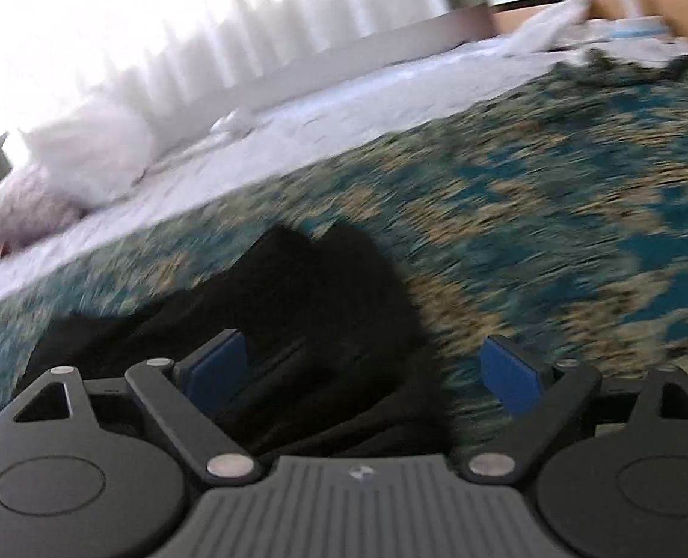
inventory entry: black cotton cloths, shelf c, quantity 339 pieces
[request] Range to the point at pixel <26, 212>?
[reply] 1063mm
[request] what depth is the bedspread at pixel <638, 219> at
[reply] 246mm
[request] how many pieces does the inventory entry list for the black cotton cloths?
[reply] the entry lists 339 pieces.
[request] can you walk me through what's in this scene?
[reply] a gripper with dark grey jaws and blue pads is at the bottom of the view, in front of a crumpled black cloth. the cloth lies on a teal and tan patterned cover, with a white surface and some white items behind it. bright, pale curtains hang at the upper left.
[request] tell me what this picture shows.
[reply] it's a slightly blurry view from a gripper facing a crumpled black cloth on a teal and tan patterned cover, with a white surface and pale curtains behind.
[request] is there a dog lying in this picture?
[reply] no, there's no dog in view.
